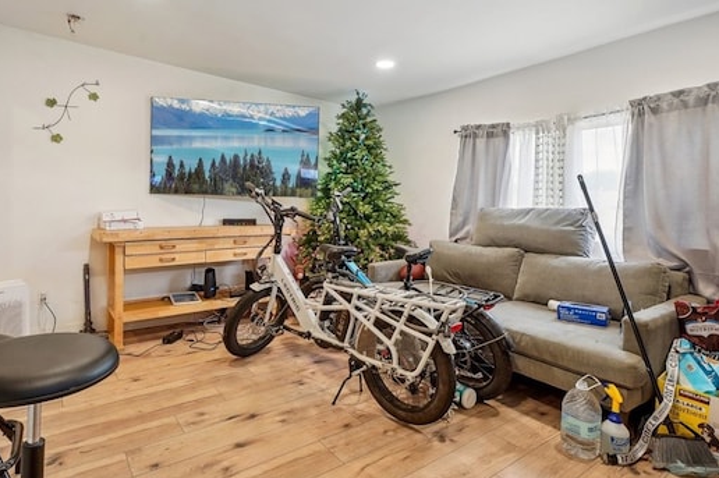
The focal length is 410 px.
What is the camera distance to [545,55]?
3.18 meters

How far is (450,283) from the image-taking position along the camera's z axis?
337 centimetres

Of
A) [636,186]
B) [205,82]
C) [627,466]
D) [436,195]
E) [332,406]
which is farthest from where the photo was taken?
[436,195]

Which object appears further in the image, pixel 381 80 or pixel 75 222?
pixel 381 80

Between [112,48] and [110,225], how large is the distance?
141cm

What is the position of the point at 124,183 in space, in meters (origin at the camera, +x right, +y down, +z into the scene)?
(-1.99, -0.47, 3.28)

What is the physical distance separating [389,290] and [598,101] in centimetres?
221

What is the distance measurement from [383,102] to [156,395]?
363 centimetres

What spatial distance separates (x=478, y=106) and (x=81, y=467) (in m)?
3.83

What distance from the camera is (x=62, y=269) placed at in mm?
3051

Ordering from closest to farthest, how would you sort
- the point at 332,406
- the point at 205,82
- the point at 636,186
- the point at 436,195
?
the point at 332,406, the point at 636,186, the point at 205,82, the point at 436,195

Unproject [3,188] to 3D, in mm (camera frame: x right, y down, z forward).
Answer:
(-2585, -364, 2745)

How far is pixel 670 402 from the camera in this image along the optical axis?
6.61ft

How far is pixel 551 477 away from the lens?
185 centimetres

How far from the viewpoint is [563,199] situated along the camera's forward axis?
3338mm

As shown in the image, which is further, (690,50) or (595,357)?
(690,50)

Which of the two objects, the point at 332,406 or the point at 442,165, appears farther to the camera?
the point at 442,165

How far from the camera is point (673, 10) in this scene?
250 cm

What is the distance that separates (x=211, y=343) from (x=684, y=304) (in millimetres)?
3030

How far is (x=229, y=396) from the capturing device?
2.35m

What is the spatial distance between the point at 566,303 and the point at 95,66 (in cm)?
385

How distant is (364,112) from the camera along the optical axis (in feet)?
13.4

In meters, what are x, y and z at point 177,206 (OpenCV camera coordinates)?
(-1.66, -0.30, 3.58)
